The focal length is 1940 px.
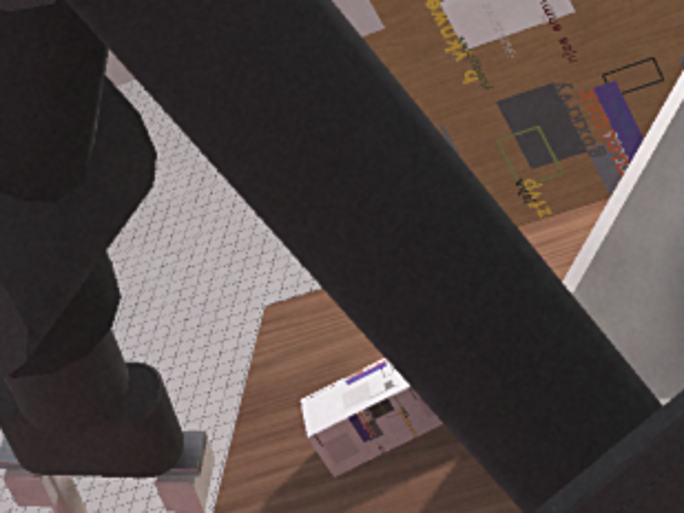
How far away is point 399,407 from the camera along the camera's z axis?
4.155ft

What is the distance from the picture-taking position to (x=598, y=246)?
1.049 m

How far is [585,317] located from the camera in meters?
0.763

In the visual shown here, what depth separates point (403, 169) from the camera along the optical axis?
0.706m

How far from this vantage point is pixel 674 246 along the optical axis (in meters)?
1.110
